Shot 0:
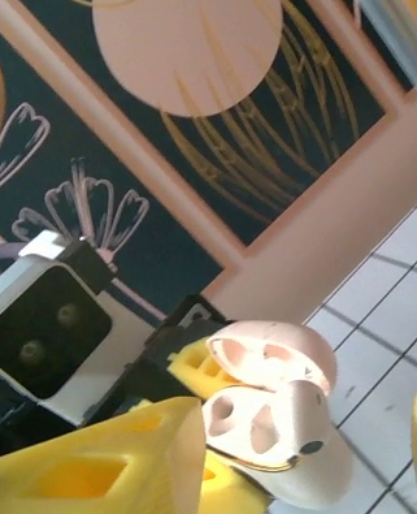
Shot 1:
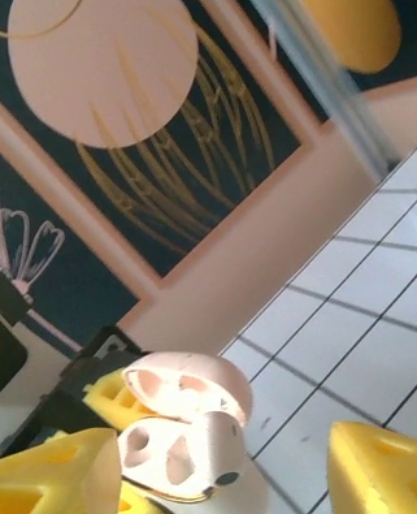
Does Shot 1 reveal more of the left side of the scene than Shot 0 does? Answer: No.
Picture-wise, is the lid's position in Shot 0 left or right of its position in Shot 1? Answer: Right.
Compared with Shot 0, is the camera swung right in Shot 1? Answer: Yes.
